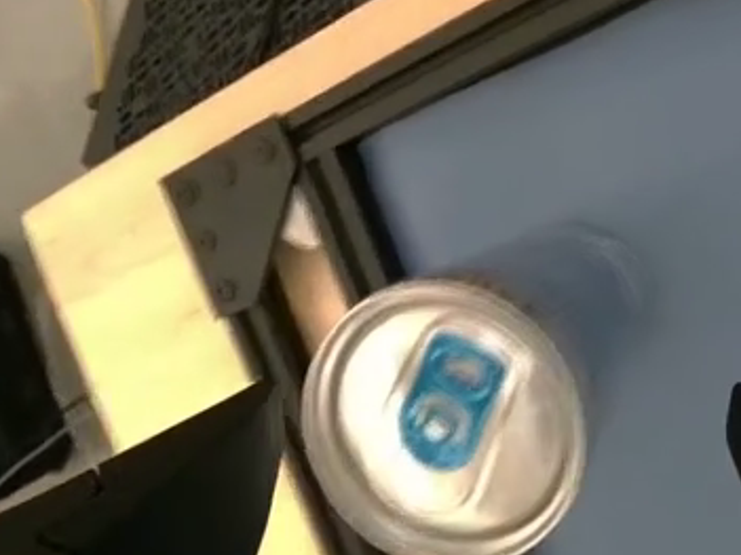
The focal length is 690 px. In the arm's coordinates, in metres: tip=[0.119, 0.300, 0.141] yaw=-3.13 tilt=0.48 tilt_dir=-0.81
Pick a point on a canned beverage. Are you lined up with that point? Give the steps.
Canned beverage: at (459, 364)
Where the gripper would land: (527, 401)
Gap right in the picture: about -0.013 m
Gap up in the picture: about 0.007 m
Picture right, in the arm's axes = (cos(yaw), sin(yaw)) = (cos(-3.13), sin(-3.13)) = (-1.000, -0.012)
Picture up, in the arm's axes = (-sin(yaw), cos(yaw)) = (0.012, -1.000)
Move = gap right * picture right + gap up * picture up = -0.013 * (-1.000, -0.012) + 0.007 * (0.012, -1.000) = (0.013, -0.007) m
New position = tip + move = (0.119, 0.300) + (0.013, -0.007) = (0.132, 0.293) m
Distance to move = sqrt(0.013^2 + (-0.007)^2) = 0.015 m
Lined up (within 0.02 m)? 0.015 < 0.02, so yes
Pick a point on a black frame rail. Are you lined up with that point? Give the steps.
Black frame rail: at (229, 190)
Where the gripper would land: (527, 401)
Gap right in the picture: about -0.143 m
Gap up in the picture: about 0.061 m
Picture right, in the arm's axes = (cos(yaw), sin(yaw)) = (cos(-3.13), sin(-3.13)) = (-1.000, -0.012)
Picture up, in the arm's axes = (-sin(yaw), cos(yaw)) = (0.012, -1.000)
Move = gap right * picture right + gap up * picture up = -0.143 * (-1.000, -0.012) + 0.061 * (0.012, -1.000) = (0.144, -0.059) m
New position = tip + move = (0.119, 0.300) + (0.144, -0.059) = (0.263, 0.241) m
Distance to move = sqrt(0.144^2 + (-0.059)^2) = 0.156 m
Lined up (within 0.02 m)? 0.156 >= 0.02, so no
